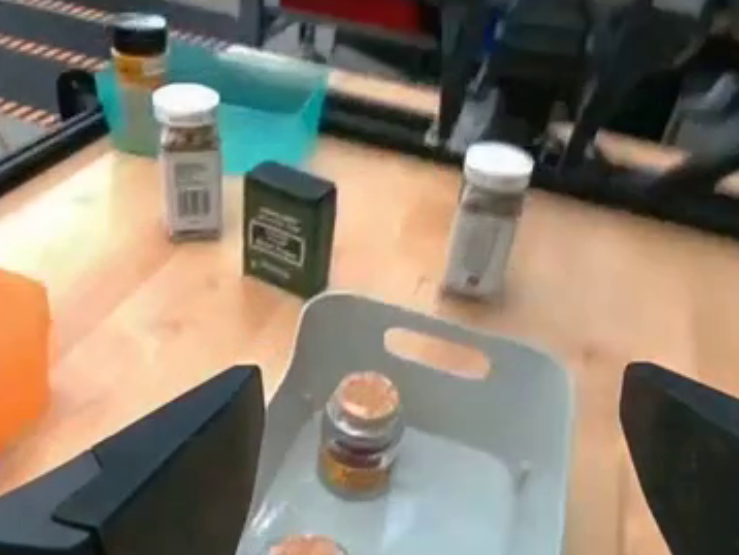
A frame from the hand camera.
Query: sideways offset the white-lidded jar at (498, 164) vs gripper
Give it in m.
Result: right 0.071 m
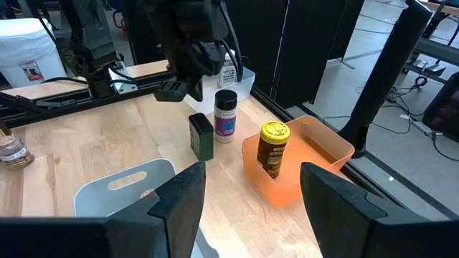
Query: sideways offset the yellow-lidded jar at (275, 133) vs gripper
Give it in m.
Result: right 0.062 m
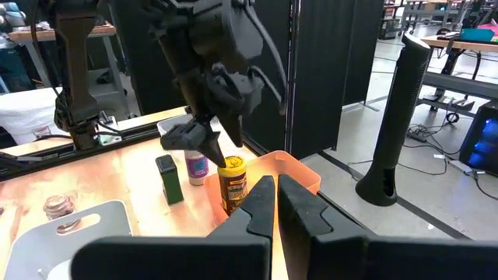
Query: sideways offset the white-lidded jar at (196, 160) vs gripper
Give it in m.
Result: left 0.120 m
